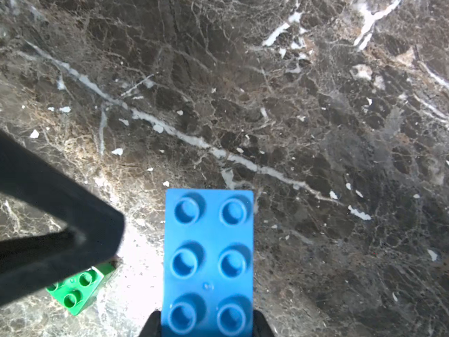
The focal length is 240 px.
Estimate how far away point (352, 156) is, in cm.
18.0
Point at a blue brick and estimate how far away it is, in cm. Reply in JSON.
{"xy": [208, 308], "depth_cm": 7.8}
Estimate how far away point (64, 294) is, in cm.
15.8
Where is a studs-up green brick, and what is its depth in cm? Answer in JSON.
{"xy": [74, 291], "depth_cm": 15.8}
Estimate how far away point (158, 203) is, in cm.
18.2
